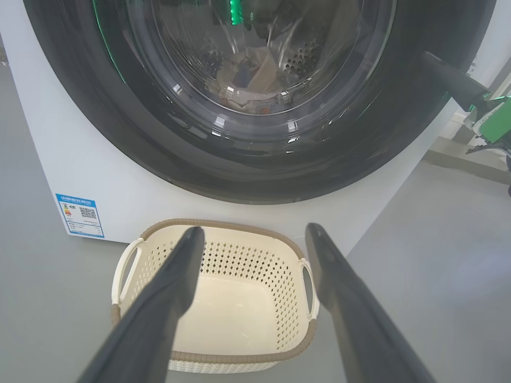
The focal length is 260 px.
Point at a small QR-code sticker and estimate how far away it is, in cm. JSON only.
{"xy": [79, 208], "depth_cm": 45.0}
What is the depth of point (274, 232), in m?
0.48
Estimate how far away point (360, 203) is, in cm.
44.7
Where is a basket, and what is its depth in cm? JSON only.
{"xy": [247, 323], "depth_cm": 47.7}
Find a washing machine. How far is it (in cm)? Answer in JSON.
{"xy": [202, 123], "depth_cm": 35.2}
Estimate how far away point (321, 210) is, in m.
0.46
